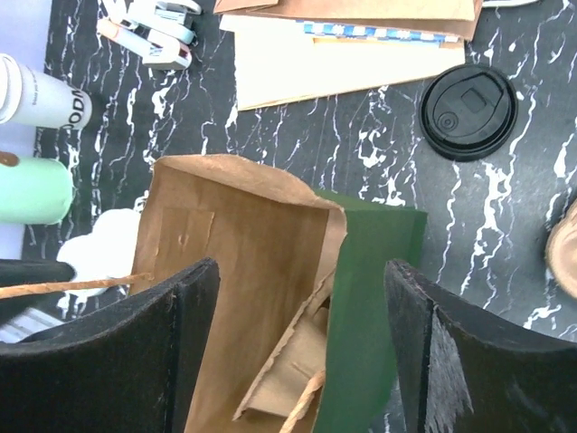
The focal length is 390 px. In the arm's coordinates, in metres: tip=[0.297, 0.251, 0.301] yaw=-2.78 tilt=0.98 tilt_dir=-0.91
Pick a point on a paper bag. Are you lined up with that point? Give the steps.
Paper bag: pixel (245, 222)
Where the gripper would land if lowered straight down: (414, 247)
Offset right in the picture ≈ -0.099 m
Offset up in the picture ≈ 0.021 m
Picture right, in the arm's axes = (cos(yaw), sin(yaw)) = (cos(-2.78), sin(-2.78)) = (-0.935, -0.354)
Picture up, in the arm's axes = (-sin(yaw), cos(yaw)) = (0.354, -0.935)
Move = offset right * picture right + offset up * picture up = -0.099 * (-0.935, -0.354) + 0.021 * (0.354, -0.935) = (0.100, 0.015) m
Goal = tip + move = (0.297, 0.251) + (0.100, 0.015) = (0.397, 0.266) m
Distance to move = sqrt(0.100^2 + 0.015^2) = 0.101 m
Lined up (within 0.02 m)? 0.101 >= 0.02, so no
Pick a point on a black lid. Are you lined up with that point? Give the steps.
Black lid: pixel (468, 107)
Where the gripper would land if lowered straight down: (414, 247)
Offset right in the picture ≈ 0.056 m
Offset up in the picture ≈ 0.128 m
Picture right, in the arm's axes = (cos(yaw), sin(yaw)) = (cos(-2.78), sin(-2.78)) = (-0.935, -0.354)
Picture up, in the arm's axes = (-sin(yaw), cos(yaw)) = (0.354, -0.935)
Move = offset right * picture right + offset up * picture up = 0.056 * (-0.935, -0.354) + 0.128 * (0.354, -0.935) = (-0.007, -0.140) m
Goal = tip + move = (0.297, 0.251) + (-0.007, -0.140) = (0.290, 0.111) m
Distance to move = sqrt((-0.007)^2 + (-0.140)^2) = 0.140 m
Lined up (within 0.02 m)? 0.140 >= 0.02, so no
